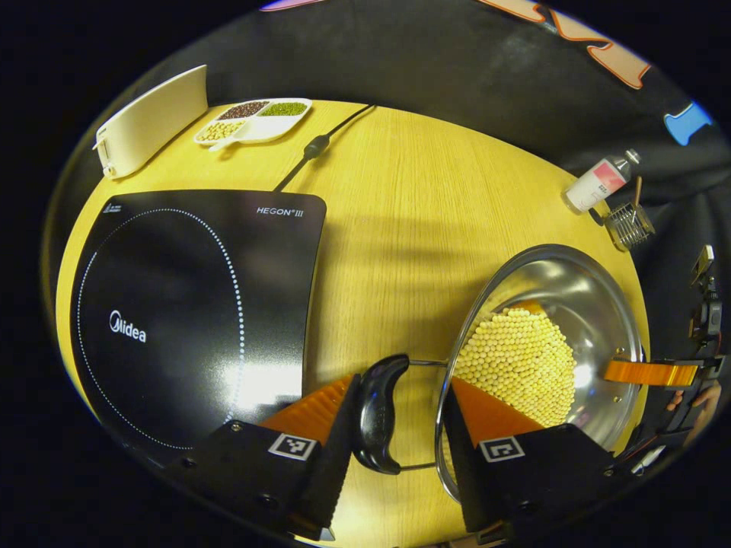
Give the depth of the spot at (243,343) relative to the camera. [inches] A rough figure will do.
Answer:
5
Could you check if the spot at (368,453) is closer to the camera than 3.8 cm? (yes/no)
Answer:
No.
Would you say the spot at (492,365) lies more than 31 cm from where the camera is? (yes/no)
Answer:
No.
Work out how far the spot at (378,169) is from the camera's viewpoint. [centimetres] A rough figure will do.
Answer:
25
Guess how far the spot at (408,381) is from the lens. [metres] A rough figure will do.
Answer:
0.17
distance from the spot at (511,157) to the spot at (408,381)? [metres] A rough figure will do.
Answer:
0.43
